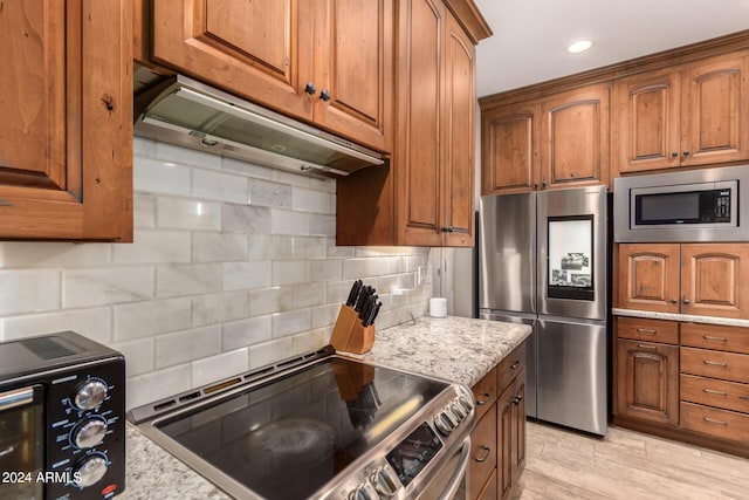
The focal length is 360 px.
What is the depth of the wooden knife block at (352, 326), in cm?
147.9
